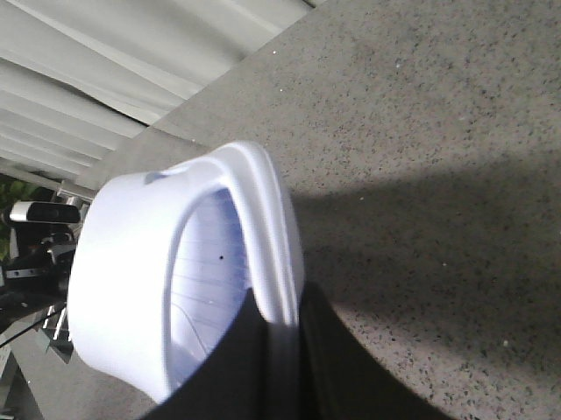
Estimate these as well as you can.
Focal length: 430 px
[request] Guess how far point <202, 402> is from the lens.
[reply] That's 2.6 in.
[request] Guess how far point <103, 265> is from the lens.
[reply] That's 5.3 in.
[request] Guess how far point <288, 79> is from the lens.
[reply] That's 20.0 in.
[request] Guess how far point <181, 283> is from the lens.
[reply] That's 6.6 in.
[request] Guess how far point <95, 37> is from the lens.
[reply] That's 25.9 in.
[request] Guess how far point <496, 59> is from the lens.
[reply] That's 11.0 in.
